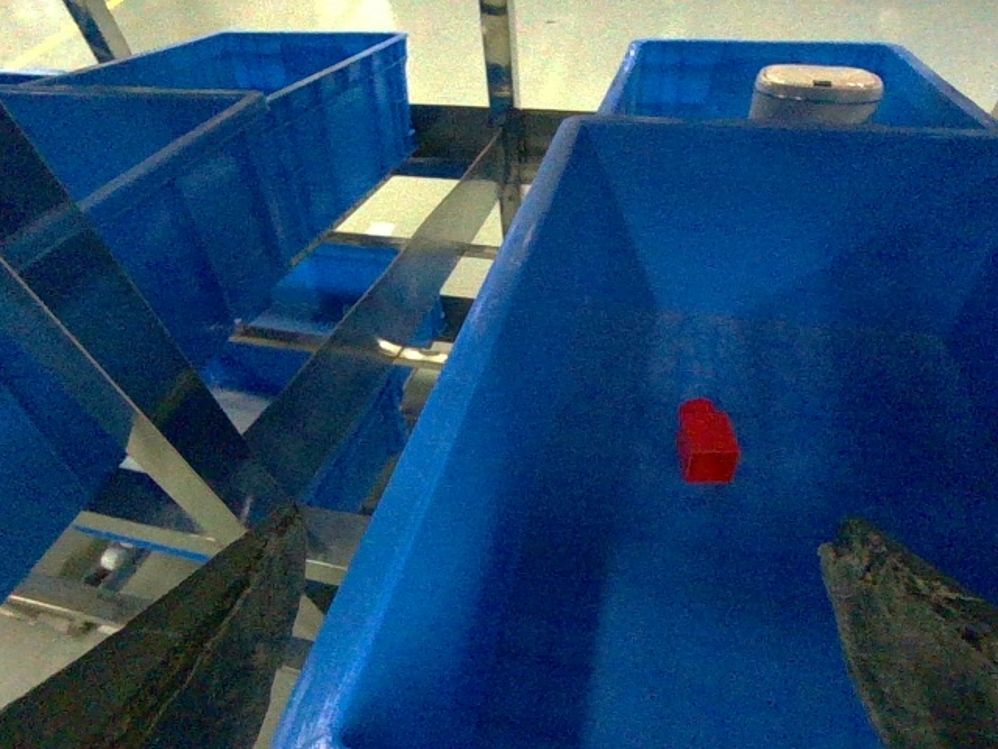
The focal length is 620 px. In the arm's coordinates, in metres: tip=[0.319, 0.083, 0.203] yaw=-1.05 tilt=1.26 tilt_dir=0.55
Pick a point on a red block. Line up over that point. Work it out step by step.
Red block: pixel (707, 442)
Where the gripper would land: below the image
Gap right in the image ≈ 0.097 m
Gap up in the image ≈ 0.200 m
Image right, in the arm's axes = (cos(yaw), sin(yaw)) = (cos(-1.05), sin(-1.05)) = (0.498, -0.867)
Image up, in the arm's axes = (-sin(yaw), cos(yaw)) = (0.867, 0.498)
Move = gap right × image right + gap up × image up = 0.097 × (0.498, -0.867) + 0.200 × (0.867, 0.498) = (0.222, 0.016) m
Goal = tip + move = (0.319, 0.083) + (0.222, 0.016) = (0.541, 0.099) m
Length of the move = √(0.222² + 0.016²) = 0.223 m
Lined up before the move (within 0.02 m)? 0.223 ≥ 0.02, so no
